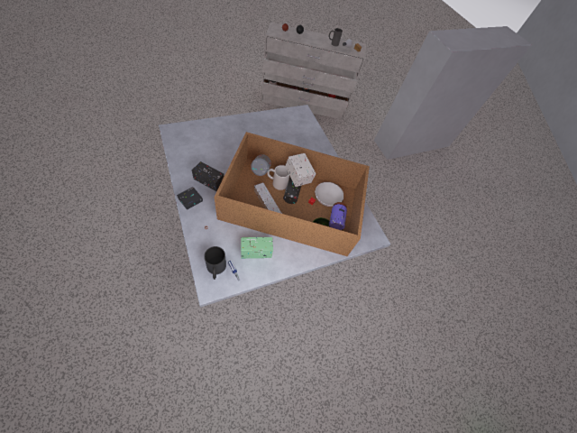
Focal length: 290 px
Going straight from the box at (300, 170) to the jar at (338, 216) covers 0.3 meters.
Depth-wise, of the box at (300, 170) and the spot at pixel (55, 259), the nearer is the box at (300, 170).
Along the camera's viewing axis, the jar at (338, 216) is 1.3 meters out.
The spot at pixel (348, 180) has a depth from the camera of 1.5 meters.
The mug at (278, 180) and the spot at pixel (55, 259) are 1.6 meters apart.
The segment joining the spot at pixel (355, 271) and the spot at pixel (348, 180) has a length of 0.9 meters.
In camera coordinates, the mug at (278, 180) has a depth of 1.4 meters.
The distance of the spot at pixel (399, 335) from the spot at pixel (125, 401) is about 1.6 meters.
